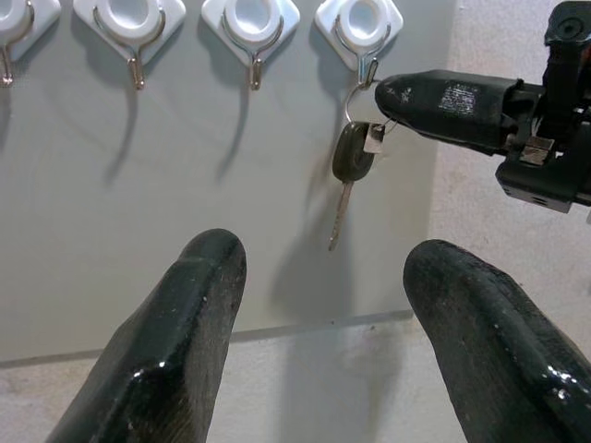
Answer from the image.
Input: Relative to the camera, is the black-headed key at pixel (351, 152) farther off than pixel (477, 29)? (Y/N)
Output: N.
